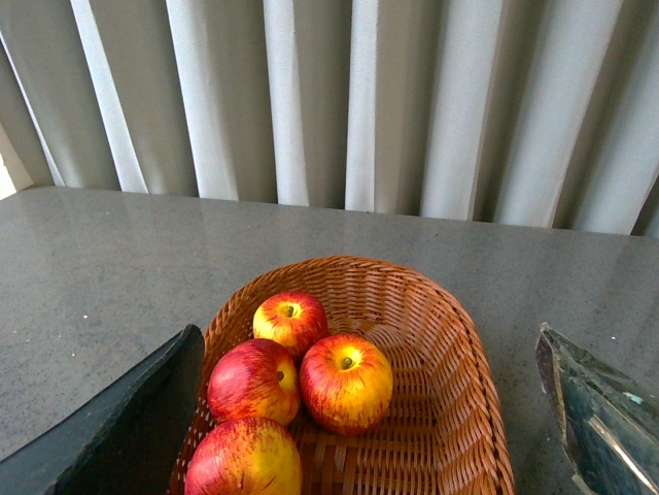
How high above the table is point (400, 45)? Measured up from the table, point (400, 45) is at 262 millimetres.
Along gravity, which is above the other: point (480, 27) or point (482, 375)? Of point (480, 27) and point (482, 375), point (480, 27) is higher.
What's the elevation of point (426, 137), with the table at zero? Point (426, 137) is 126 millimetres above the table.
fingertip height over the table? To bring its tips level with the table, the hand must descend 247 millimetres.
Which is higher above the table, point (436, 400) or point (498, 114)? Of point (436, 400) and point (498, 114), point (498, 114) is higher.
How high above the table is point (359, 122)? Measured up from the table, point (359, 122) is at 156 millimetres.
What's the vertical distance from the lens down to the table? The lens's height over the table is 319 millimetres.
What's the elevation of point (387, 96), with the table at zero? Point (387, 96) is 196 millimetres above the table.
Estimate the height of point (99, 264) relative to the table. Point (99, 264) is 0 millimetres above the table.
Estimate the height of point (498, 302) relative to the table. Measured up from the table, point (498, 302) is at 0 millimetres.
